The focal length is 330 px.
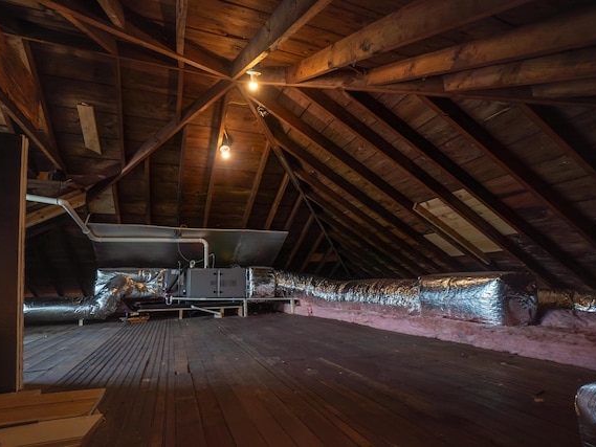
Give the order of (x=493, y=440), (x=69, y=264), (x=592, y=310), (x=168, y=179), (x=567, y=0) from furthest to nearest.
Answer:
1. (x=69, y=264)
2. (x=168, y=179)
3. (x=592, y=310)
4. (x=567, y=0)
5. (x=493, y=440)

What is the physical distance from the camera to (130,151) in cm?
385

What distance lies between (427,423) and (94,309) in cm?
498

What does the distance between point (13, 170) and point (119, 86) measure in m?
1.69

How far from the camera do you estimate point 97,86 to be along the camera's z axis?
299 cm

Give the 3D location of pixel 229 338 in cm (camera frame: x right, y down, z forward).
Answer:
(-68, 114, 323)

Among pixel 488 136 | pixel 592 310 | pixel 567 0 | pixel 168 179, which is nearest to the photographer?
pixel 567 0

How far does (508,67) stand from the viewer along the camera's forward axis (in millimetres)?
1943

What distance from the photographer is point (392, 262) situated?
18.3 feet

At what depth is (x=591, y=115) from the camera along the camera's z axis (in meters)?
2.17

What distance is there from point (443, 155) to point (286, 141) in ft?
5.72

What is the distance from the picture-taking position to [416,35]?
5.77 ft

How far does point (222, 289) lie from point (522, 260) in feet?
13.2

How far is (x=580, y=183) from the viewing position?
2.60m

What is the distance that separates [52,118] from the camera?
326cm

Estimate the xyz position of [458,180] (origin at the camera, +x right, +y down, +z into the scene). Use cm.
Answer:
(148, -40, 307)

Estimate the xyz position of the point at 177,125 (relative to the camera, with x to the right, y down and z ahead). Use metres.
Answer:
(-1.22, -1.00, 3.30)

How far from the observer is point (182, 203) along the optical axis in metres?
4.87

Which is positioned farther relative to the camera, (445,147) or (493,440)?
(445,147)

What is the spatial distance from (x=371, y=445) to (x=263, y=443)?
0.37m

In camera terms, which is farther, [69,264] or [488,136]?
[69,264]

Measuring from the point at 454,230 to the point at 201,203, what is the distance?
3489 millimetres

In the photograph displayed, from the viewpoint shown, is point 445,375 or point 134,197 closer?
point 445,375
